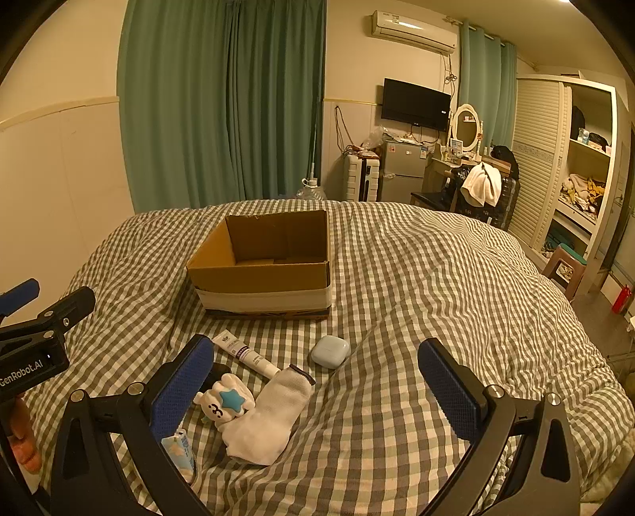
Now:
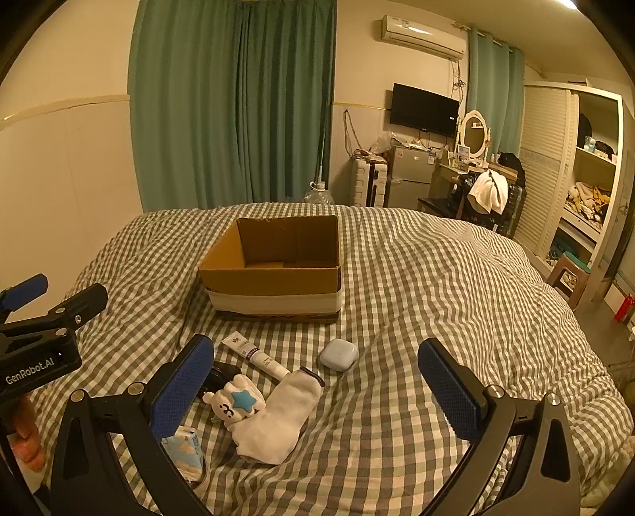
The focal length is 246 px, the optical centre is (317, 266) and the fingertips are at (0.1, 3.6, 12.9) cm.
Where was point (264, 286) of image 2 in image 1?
[252, 283]
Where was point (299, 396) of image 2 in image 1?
[289, 395]
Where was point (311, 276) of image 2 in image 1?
[301, 272]
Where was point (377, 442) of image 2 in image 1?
[369, 442]
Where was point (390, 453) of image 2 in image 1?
[382, 454]
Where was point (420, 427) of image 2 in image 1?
[413, 425]
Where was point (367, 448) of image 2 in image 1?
[358, 449]
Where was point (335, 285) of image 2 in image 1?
[325, 281]
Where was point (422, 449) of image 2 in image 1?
[416, 449]
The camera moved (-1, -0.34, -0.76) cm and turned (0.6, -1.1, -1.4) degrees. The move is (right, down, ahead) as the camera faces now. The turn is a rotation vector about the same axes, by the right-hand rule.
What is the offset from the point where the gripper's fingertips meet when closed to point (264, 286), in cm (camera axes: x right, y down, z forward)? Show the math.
Same point in image 1: (252, 283)
Lens distortion: small
Corrected for the turn = (252, 283) rotated by (-0.6, 1.1, 1.4) degrees = (257, 284)
Shift in x = 257 − 264 = -7 px, too small to triangulate
Depth by eye ≈ 35.4 cm
Right of the camera ≈ -7.8 cm
Down from the camera ≈ 2.9 cm
From the fingertips = (right, down, depth) − fingertips = (-7.8, 2.9, 35.4) − (0.1, 3.6, 12.9) = (-7.9, -0.7, 22.5) cm
Between the fingers? no
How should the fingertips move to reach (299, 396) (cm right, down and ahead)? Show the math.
Same point in image 1: (289, 395)
Lens distortion: too large to triangulate
Depth by eye ≈ 25.2 cm
Right of the camera ≈ -2.0 cm
Down from the camera ≈ 14.9 cm
From the fingertips = (right, down, depth) − fingertips = (-2.0, 14.9, 25.2) − (0.1, 3.6, 12.9) = (-2.1, 11.3, 12.3) cm
Between the fingers? no
